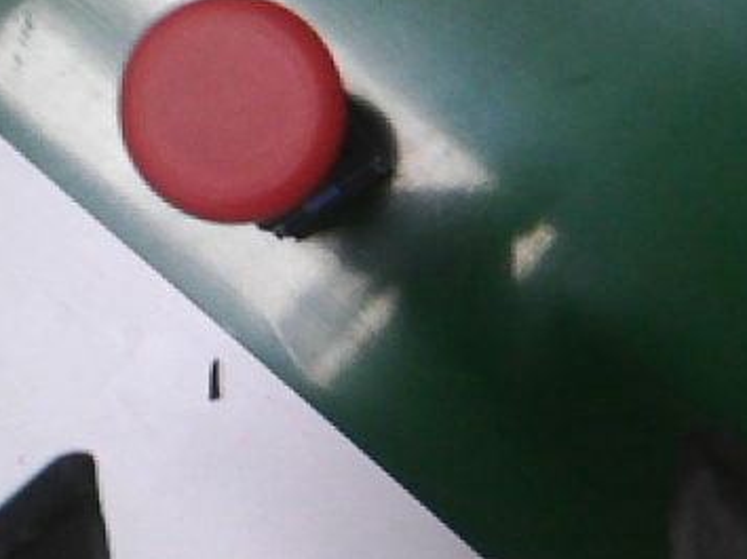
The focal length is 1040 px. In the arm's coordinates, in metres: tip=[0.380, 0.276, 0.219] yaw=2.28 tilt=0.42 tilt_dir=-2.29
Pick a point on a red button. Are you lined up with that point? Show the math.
Red button: pixel (233, 106)
Going straight down, the gripper lands at: (435, 404)
Error right in the image ≈ -0.023 m
Error up in the image ≈ 0.051 m
Image right, in the arm's axes = (cos(yaw), sin(yaw)) = (cos(2.28), sin(2.28)) = (-0.651, 0.759)
Image up, in the arm's axes = (-sin(yaw), cos(yaw)) = (-0.759, -0.651)
Move = error right × image right + error up × image up = -0.023 × (-0.651, 0.759) + 0.051 × (-0.759, -0.651) = (-0.024, -0.051) m
Target = tip + move = (0.380, 0.276) + (-0.024, -0.051) = (0.356, 0.225) m
Distance to move = √((-0.024)² + (-0.051)²) = 0.056 m
Lined up (within 0.02 m)? 0.056 ≥ 0.02, so no
